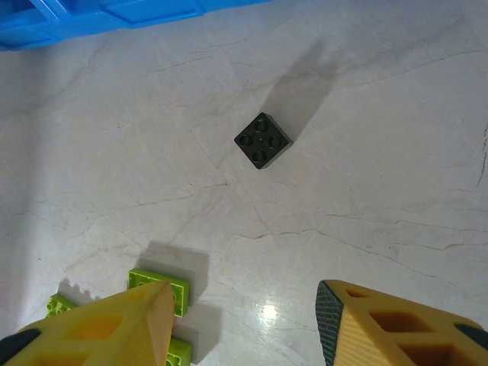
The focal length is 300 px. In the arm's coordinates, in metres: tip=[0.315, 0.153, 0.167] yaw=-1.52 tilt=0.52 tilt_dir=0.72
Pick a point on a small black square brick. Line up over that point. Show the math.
Small black square brick: at (263, 141)
Where the gripper would land: (310, 216)
Error right in the image ~ -0.032 m
Error up in the image ~ 0.060 m
Image right, in the arm's axes = (cos(yaw), sin(yaw)) = (cos(-1.52), sin(-1.52)) = (0.051, -0.999)
Image up, in the arm's axes = (-sin(yaw), cos(yaw)) = (0.999, 0.051)
Move = error right * image right + error up * image up = -0.032 * (0.051, -0.999) + 0.060 * (0.999, 0.051) = (0.058, 0.035) m
New position = tip + move = (0.315, 0.153) + (0.058, 0.035) = (0.373, 0.188) m
Length of the move = sqrt(0.058**2 + 0.035**2) = 0.068 m
Lined up already (within 0.02 m)? 0.068 >= 0.02, so no
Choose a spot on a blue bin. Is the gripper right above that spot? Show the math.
Blue bin: at (34, 23)
Where the gripper would land: (310, 216)
Error right in the image ~ -0.219 m
Error up in the image ~ 0.163 m
Image right, in the arm's axes = (cos(yaw), sin(yaw)) = (cos(-1.52), sin(-1.52)) = (0.051, -0.999)
Image up, in the arm's axes = (-sin(yaw), cos(yaw)) = (0.999, 0.051)
Move = error right * image right + error up * image up = -0.219 * (0.051, -0.999) + 0.163 * (0.999, 0.051) = (0.152, 0.227) m
New position = tip + move = (0.315, 0.153) + (0.152, 0.227) = (0.467, 0.380) m
Length of the move = sqrt(0.152**2 + 0.227**2) = 0.273 m
Lined up (within 0.02 m)? 0.273 >= 0.02, so no
